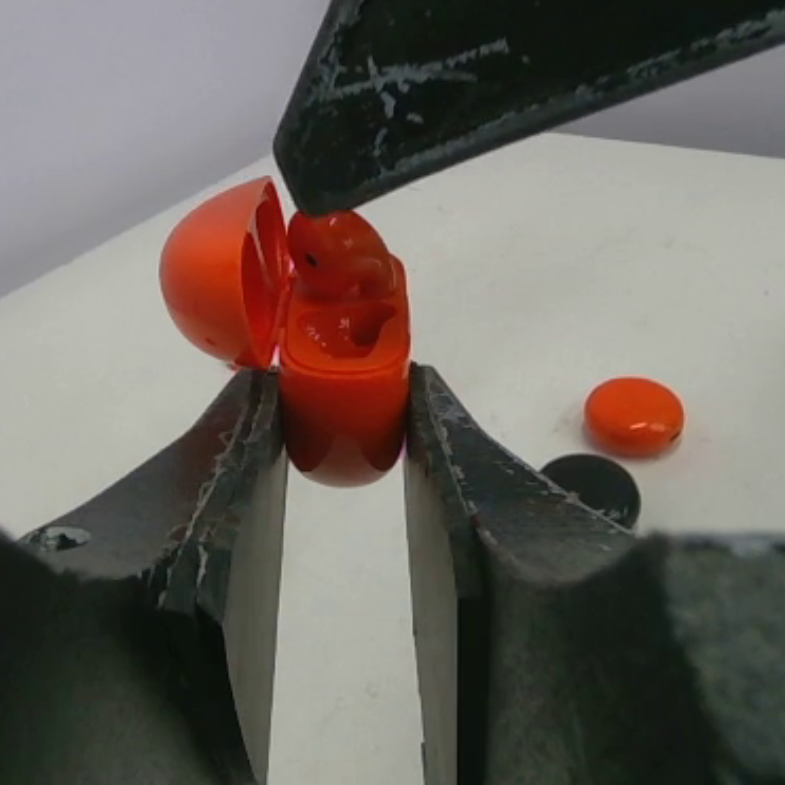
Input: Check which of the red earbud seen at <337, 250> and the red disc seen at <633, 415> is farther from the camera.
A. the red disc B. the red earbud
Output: A
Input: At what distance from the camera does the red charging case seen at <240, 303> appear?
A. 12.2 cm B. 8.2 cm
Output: A
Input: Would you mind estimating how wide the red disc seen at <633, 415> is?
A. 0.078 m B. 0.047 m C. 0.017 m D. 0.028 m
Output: B
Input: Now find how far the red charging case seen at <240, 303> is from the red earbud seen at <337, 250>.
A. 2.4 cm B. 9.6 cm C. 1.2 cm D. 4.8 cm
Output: A
